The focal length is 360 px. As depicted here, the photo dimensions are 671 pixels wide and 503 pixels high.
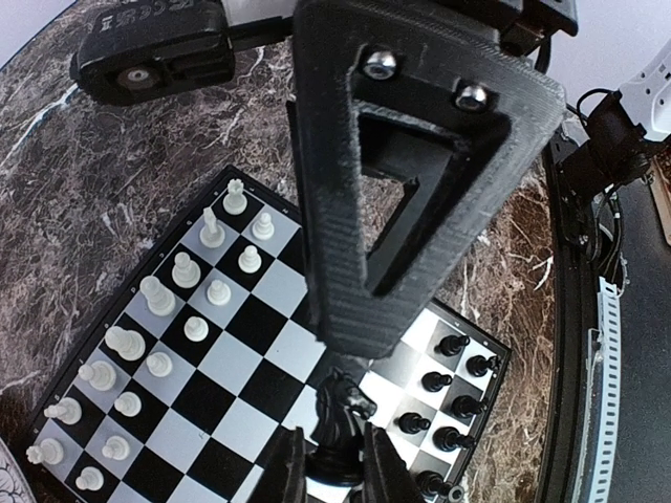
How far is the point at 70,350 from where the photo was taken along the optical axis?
0.21m

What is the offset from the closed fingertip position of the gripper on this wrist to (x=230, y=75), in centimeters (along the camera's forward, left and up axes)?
(1.6, 3.5, 11.3)

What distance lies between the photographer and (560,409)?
276mm

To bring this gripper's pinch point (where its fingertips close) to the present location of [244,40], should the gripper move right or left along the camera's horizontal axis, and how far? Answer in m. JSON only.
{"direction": "left", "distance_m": 0.029}

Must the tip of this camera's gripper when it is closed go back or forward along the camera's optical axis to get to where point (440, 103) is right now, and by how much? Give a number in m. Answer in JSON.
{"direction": "back", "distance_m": 0.018}

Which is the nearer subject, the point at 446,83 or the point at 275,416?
the point at 446,83

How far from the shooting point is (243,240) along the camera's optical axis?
254mm

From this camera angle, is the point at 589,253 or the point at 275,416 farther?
the point at 589,253

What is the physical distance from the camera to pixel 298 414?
8.51 inches

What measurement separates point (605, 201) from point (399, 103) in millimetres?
498

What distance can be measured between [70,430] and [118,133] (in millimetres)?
253

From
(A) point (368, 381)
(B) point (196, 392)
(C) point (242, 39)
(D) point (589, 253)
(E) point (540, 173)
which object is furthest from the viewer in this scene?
(E) point (540, 173)

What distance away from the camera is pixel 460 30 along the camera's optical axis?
6.4 cm

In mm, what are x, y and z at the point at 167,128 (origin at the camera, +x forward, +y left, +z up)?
(297, 147, 115)

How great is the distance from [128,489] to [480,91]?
0.27 meters

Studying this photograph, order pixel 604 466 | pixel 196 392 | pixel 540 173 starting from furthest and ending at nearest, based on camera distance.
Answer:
pixel 540 173 → pixel 604 466 → pixel 196 392

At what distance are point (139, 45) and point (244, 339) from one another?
186mm

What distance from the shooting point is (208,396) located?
0.681 feet

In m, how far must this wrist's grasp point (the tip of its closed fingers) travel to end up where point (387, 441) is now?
0.02

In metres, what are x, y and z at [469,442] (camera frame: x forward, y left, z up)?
(0.202, -0.094, -0.125)

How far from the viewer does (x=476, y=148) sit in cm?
8.0

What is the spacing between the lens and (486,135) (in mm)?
77

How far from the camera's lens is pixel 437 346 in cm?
25.7

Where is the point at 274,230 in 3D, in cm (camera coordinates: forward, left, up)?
(26.3, 3.9, 1.7)

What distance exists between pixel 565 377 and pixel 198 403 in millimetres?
332

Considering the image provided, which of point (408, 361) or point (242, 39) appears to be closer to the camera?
point (242, 39)
